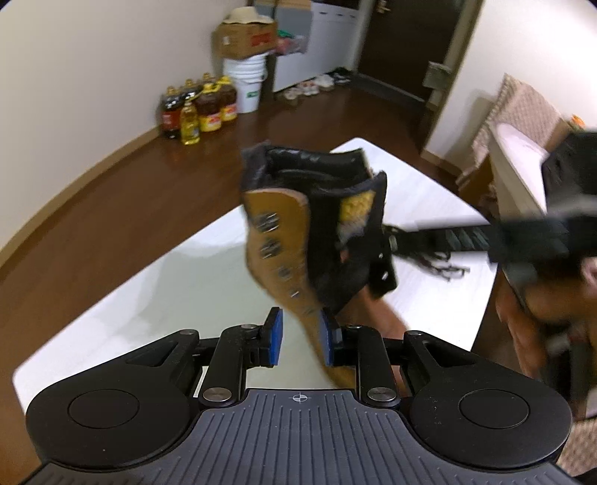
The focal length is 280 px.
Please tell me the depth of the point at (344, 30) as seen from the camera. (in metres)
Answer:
2.33
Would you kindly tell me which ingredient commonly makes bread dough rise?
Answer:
Yeast
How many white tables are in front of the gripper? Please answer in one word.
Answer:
One
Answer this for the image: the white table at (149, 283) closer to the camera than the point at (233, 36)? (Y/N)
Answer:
Y
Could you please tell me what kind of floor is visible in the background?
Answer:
A dark brown, shiny floor
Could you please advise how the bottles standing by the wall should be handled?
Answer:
Grip each bottle firmly around its body and keep it upright to avoid spills.
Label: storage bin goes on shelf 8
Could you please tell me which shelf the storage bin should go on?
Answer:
Shelf 8
